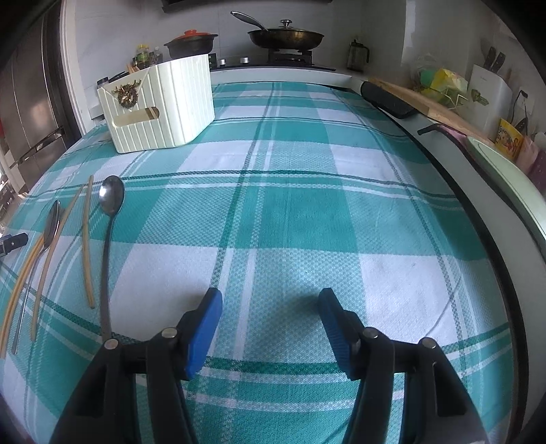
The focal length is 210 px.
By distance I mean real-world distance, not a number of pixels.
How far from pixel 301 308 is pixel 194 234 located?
0.313 ft

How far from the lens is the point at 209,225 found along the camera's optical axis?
0.16 meters

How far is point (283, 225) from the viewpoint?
15.9 cm

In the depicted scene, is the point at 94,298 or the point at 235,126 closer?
the point at 94,298

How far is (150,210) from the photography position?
0.568 ft

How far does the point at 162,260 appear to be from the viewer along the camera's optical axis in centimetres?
13.9

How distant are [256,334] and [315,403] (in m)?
0.05

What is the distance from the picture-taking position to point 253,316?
115 mm

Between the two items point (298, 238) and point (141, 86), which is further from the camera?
point (141, 86)

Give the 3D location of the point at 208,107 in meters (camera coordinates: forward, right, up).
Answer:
(0.280, -0.097, 0.206)

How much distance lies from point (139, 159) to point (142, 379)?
10.71 inches

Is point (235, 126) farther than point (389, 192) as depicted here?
Yes

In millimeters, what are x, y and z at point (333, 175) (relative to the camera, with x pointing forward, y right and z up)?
(199, 65, 61)

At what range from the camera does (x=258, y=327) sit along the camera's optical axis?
11.1 cm

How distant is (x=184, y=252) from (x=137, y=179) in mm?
141

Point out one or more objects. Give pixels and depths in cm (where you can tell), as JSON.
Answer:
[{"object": "box", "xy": [160, 109], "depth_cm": 20.6}, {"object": "chopsticks", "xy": [87, 238]}, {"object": "wooden cutting board", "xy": [430, 102]}, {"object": "long spoon", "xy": [109, 238], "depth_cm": 15.2}, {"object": "pale green tray", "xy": [511, 177]}, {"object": "wok", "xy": [285, 36]}]

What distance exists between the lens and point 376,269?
0.434 feet

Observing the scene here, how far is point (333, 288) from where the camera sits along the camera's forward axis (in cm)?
12.5
